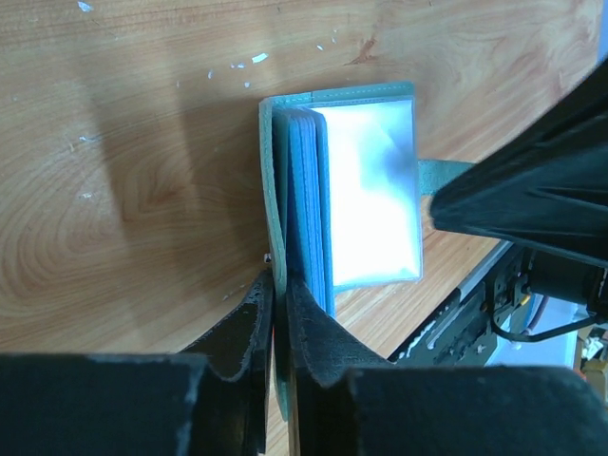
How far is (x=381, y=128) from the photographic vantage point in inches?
7.74

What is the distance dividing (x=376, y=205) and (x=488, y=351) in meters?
0.32

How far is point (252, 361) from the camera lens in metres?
0.07

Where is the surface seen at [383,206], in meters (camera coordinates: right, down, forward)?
(0.039, -0.010, 0.205)

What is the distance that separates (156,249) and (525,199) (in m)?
0.14

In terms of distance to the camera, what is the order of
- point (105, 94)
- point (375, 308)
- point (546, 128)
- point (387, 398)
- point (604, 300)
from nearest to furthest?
point (387, 398), point (105, 94), point (546, 128), point (375, 308), point (604, 300)

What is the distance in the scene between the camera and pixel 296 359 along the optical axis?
0.07m

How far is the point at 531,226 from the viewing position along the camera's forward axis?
6.62 inches

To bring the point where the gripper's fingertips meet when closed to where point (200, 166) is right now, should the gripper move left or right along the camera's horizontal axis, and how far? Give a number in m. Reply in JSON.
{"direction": "left", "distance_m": 0.032}

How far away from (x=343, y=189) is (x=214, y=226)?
0.06 meters

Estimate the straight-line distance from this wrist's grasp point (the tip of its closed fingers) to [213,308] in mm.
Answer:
45

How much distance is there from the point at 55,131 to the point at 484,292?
396 millimetres

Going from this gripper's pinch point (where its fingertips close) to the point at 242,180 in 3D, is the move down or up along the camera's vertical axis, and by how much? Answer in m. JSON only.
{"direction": "up", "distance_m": 0.040}

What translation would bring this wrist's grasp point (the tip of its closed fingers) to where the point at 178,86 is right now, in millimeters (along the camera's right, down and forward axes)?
(-38, -71, 0)

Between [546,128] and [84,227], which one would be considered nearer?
[84,227]

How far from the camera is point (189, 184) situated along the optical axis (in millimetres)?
159

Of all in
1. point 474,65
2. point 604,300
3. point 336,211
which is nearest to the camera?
point 336,211

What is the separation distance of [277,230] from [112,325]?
0.07 meters

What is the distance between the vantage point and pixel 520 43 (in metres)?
0.37

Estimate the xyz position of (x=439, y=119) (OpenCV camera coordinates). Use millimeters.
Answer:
(94, -76, 290)

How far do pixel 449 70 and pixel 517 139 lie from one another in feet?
0.48

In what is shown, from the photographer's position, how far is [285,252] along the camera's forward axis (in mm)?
136

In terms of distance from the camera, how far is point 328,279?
0.457 ft

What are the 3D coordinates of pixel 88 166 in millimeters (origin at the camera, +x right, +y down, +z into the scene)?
(-71, -20, 131)

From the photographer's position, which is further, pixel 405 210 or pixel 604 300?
pixel 604 300

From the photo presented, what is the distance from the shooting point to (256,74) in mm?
173

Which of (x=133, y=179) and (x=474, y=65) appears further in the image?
(x=474, y=65)
